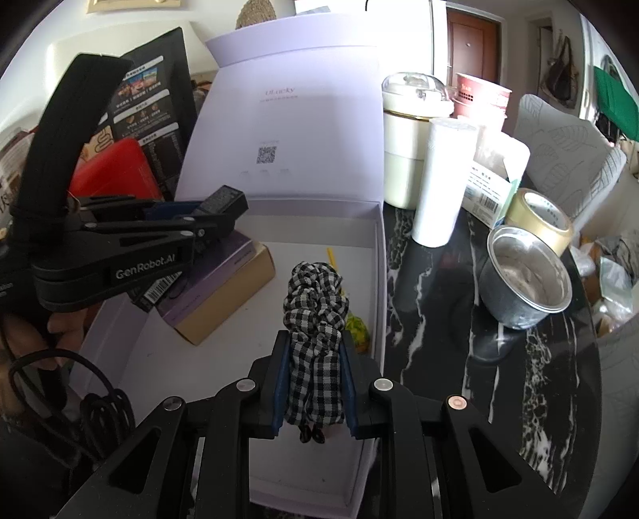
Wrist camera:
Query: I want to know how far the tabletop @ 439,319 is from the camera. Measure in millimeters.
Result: 184 mm.
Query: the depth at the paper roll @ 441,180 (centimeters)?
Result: 18.5 cm.
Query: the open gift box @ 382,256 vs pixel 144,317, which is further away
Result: Pixel 144,317.
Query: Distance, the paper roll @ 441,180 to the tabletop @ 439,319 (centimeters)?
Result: 12.2 cm.
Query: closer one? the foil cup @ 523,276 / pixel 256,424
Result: Pixel 256,424.
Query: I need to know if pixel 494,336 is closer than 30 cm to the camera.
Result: Yes.
